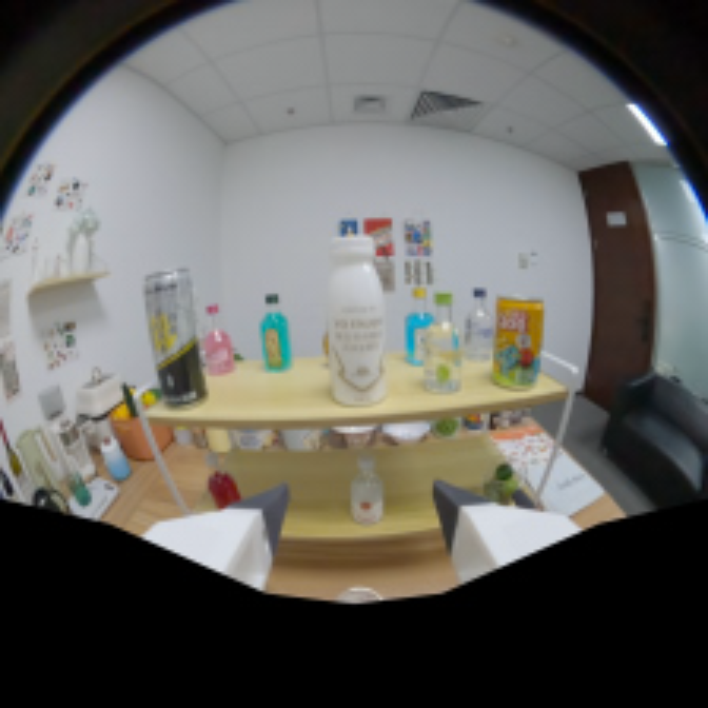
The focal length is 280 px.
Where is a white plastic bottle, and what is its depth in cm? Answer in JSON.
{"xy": [355, 305], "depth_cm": 22.2}
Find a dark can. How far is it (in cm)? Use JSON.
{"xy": [169, 292], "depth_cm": 21.7}
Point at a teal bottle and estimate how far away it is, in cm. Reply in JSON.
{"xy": [273, 327], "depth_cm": 34.1}
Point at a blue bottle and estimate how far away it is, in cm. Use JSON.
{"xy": [418, 320], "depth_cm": 33.9}
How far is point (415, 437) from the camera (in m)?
0.705
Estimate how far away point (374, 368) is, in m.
0.239
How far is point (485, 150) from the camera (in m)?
1.682
